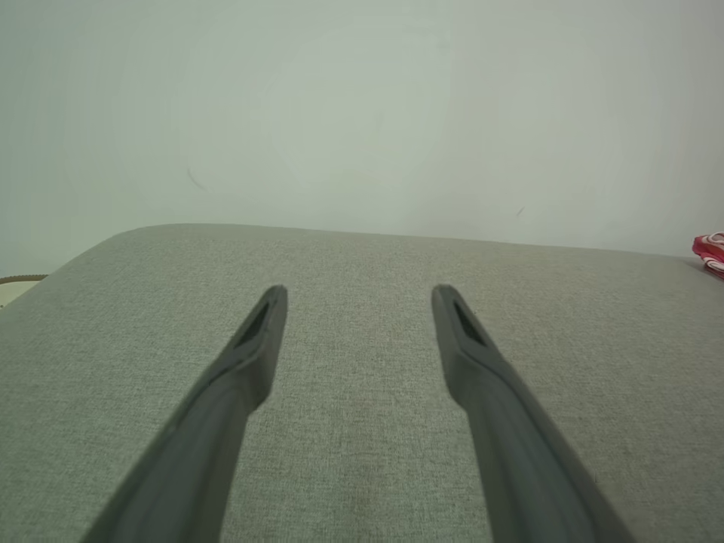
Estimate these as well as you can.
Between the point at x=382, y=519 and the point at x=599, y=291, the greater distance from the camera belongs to the point at x=599, y=291.
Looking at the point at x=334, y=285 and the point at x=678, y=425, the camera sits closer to the point at x=678, y=425.
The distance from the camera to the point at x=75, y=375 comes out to 0.230 m.
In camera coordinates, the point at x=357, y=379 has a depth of 0.239 m.
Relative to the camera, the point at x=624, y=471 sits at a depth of 0.202 m.
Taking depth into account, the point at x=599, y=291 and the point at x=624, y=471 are 0.205 m apart.
